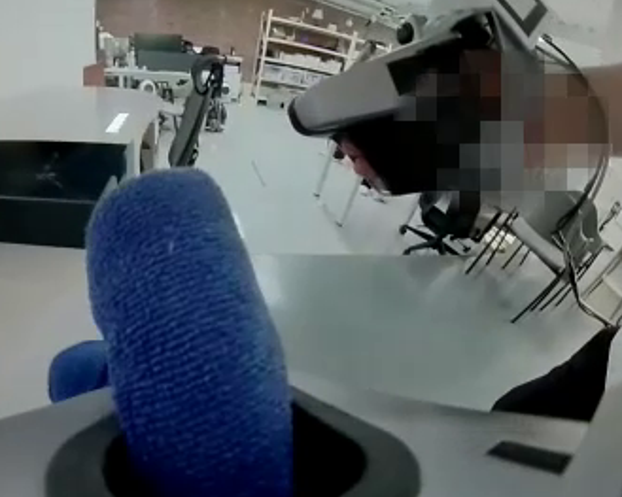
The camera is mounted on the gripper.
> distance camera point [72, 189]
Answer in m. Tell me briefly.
Point [72, 189] has a depth from the camera of 0.23 meters.
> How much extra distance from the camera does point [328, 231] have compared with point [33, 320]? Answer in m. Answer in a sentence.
Taking point [33, 320] as the reference, point [328, 231] is farther away by 2.37 meters.
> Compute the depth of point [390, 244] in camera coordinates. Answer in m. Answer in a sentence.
In this image, the depth of point [390, 244] is roughly 2.64 meters.
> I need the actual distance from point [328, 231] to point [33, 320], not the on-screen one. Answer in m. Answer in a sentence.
A straight line from point [328, 231] to point [33, 320] would be 2.40 meters long.
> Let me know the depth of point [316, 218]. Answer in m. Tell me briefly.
The image puts point [316, 218] at a depth of 2.60 meters.
